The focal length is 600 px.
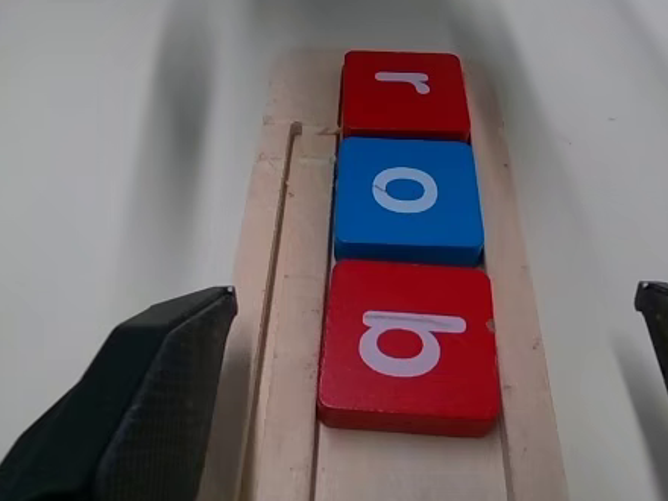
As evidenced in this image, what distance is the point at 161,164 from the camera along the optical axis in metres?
0.15

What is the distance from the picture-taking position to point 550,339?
122 millimetres

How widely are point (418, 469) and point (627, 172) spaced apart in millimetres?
98

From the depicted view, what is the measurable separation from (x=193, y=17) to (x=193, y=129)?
5.0cm

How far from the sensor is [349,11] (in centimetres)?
19.0

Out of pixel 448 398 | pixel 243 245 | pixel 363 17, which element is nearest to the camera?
pixel 448 398

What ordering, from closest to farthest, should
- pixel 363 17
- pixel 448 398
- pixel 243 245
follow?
pixel 448 398
pixel 243 245
pixel 363 17

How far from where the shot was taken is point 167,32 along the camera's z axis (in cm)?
18.2

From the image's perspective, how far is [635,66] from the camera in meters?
0.18

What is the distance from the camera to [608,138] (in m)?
0.16

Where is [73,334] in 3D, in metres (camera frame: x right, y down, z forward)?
(-0.052, 0.017, 0.124)

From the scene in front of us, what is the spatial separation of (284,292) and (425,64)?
7.3 centimetres

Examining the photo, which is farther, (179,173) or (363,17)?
(363,17)

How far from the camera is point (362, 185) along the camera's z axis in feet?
0.42

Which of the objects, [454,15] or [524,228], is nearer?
[524,228]

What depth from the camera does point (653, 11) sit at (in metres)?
0.19

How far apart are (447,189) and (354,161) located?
2.1 centimetres

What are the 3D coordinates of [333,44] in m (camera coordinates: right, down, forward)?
(0.000, -0.062, 0.180)

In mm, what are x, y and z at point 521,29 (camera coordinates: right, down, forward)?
(60, -71, 186)

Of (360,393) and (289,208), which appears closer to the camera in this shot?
(360,393)

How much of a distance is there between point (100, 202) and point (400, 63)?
0.08 meters

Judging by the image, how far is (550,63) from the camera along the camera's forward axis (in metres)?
0.18

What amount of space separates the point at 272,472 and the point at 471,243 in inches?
2.26
